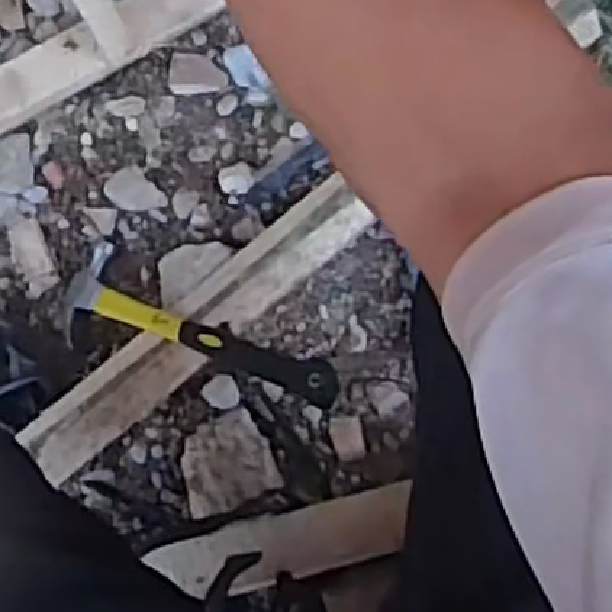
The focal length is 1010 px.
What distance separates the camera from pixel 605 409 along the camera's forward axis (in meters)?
0.25

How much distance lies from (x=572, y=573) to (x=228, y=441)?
0.57 m

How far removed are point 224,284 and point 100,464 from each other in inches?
7.32

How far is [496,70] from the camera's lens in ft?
0.95

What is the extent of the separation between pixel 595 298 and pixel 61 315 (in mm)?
646

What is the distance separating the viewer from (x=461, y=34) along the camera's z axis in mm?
291

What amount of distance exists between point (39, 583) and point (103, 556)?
43 millimetres

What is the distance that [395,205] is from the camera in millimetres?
319

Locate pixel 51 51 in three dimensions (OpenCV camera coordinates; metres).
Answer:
(-0.223, -0.223, 0.850)

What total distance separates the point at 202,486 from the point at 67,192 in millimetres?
280

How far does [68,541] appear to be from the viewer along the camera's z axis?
0.64m

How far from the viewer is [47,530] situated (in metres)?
0.64

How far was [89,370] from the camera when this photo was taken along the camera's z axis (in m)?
0.84

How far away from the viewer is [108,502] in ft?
2.77

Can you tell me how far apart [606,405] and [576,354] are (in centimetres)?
1.4

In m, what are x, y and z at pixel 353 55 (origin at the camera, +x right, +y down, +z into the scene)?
(0.014, -0.077, 0.310)

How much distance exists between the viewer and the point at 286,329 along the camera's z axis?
0.86 meters

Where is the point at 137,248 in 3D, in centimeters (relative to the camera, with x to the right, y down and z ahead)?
(-14.7, -5.0, 86.5)
